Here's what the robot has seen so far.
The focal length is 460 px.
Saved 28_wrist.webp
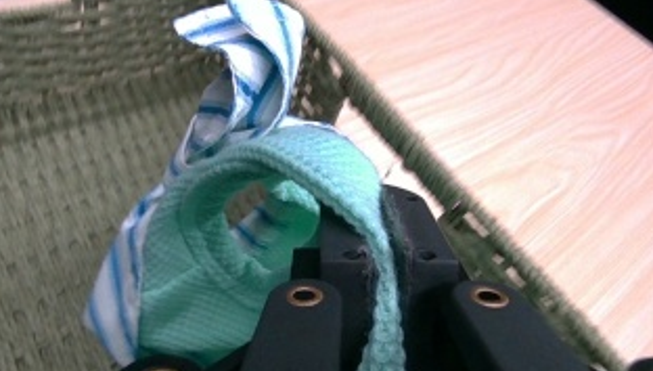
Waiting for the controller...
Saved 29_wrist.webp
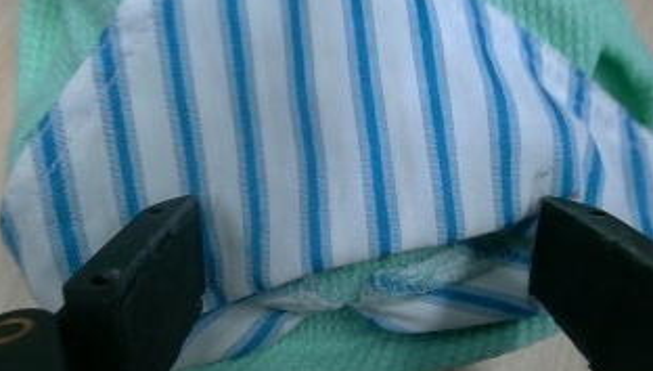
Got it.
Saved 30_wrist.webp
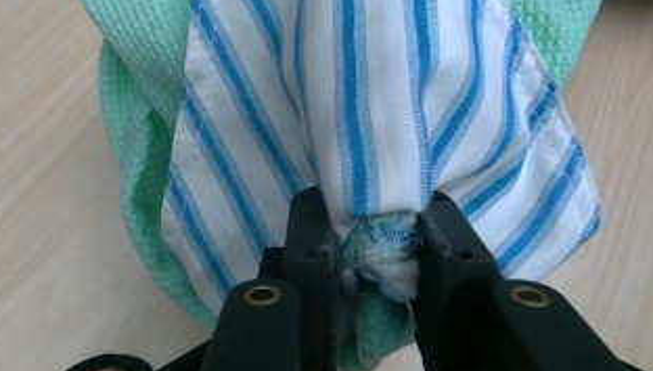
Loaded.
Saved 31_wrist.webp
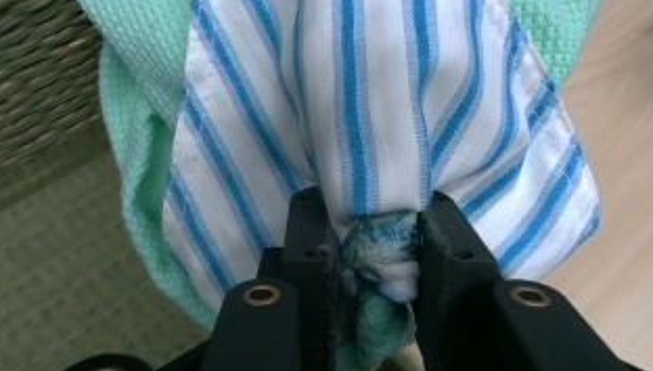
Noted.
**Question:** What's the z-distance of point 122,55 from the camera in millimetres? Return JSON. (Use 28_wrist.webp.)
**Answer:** {"value_mm": 321}

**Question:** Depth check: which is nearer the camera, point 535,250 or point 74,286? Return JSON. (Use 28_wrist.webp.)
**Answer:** {"value": "point 74,286"}

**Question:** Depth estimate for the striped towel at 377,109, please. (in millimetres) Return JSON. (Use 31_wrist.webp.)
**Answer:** {"value_mm": 85}

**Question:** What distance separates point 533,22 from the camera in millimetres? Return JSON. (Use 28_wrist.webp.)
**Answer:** {"value_mm": 550}

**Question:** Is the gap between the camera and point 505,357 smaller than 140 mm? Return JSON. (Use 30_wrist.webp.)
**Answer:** {"value": true}

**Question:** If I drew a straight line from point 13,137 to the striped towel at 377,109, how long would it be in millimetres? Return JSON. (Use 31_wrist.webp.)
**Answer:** {"value_mm": 325}

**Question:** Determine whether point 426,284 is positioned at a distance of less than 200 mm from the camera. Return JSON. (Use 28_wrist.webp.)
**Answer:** {"value": true}

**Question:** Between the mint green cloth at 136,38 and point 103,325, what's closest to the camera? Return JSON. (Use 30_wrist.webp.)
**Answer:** {"value": "mint green cloth at 136,38"}

